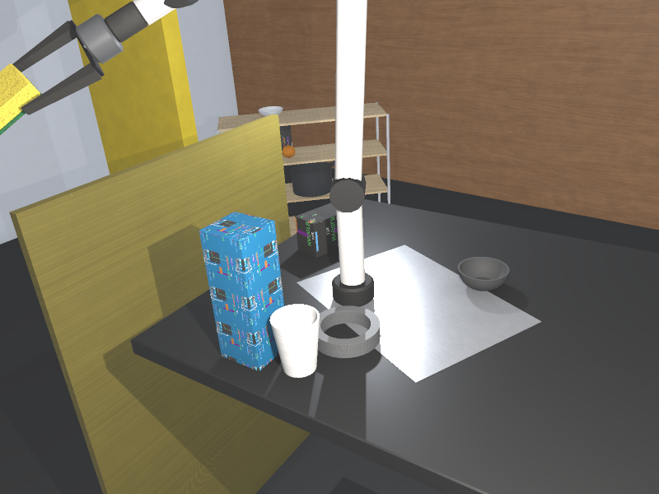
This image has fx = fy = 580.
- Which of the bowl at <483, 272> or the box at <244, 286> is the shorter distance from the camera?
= box
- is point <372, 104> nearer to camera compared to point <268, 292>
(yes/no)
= no
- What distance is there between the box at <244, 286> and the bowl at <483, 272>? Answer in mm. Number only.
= 457
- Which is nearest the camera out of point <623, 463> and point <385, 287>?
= point <623, 463>
